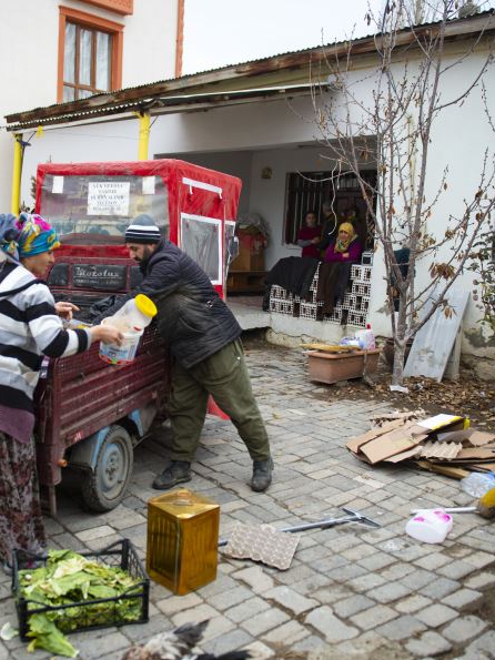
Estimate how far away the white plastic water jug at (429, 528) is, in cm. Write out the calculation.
Opposite edges: (404, 527), (452, 526)
True span ~ 29.4 cm
Apparent span = sqrt((452 - 404)**2 + (527 - 526)**2) = 48 px
Focal length ~ 690 px
Distance from the camera = focal length * true span / apparent span = 690 * 29.4 / 48 = 422.6 cm
